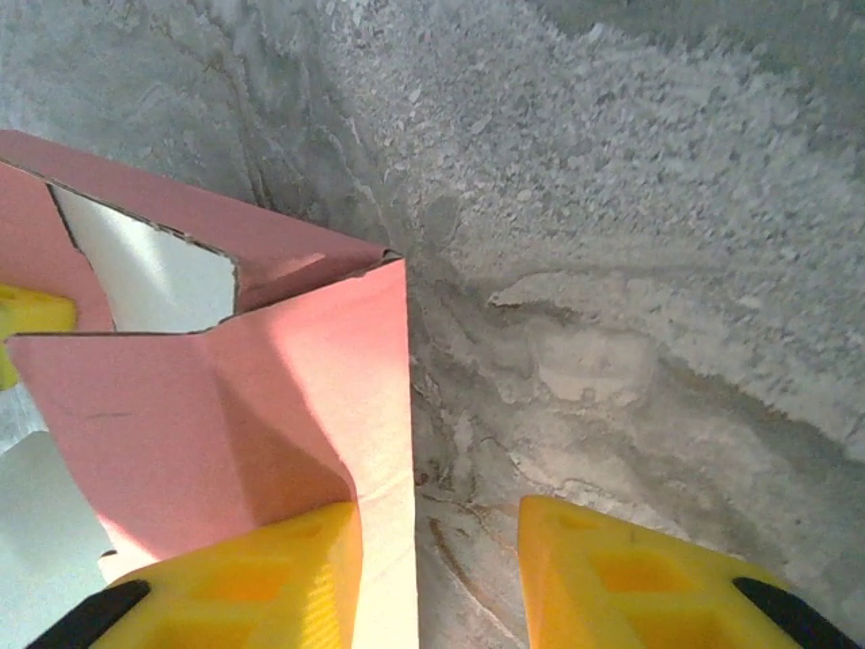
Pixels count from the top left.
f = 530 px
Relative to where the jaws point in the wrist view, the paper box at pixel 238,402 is 0.031 meters up.
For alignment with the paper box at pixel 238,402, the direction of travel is left.
